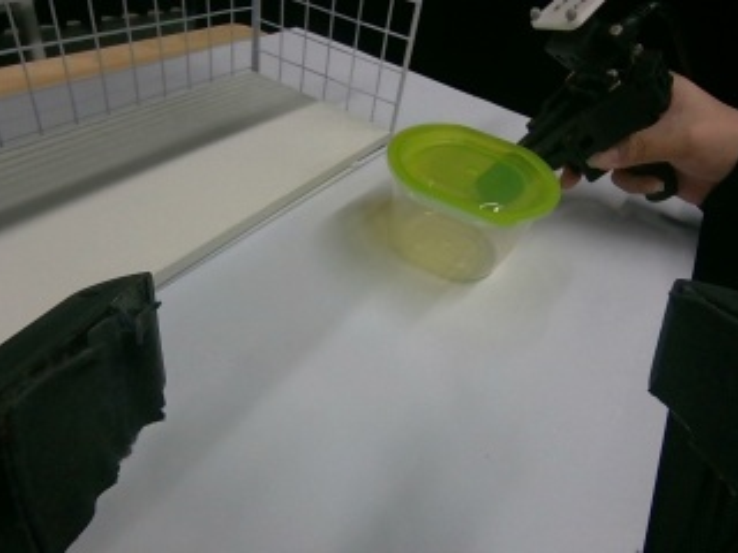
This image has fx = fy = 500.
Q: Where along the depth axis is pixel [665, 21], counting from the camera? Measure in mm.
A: 307
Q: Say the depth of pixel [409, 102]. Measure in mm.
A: 511
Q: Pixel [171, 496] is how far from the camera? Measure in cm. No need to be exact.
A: 19
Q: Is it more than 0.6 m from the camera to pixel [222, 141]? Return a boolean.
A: false
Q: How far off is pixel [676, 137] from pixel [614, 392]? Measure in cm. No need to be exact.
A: 18
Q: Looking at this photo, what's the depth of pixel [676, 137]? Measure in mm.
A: 332
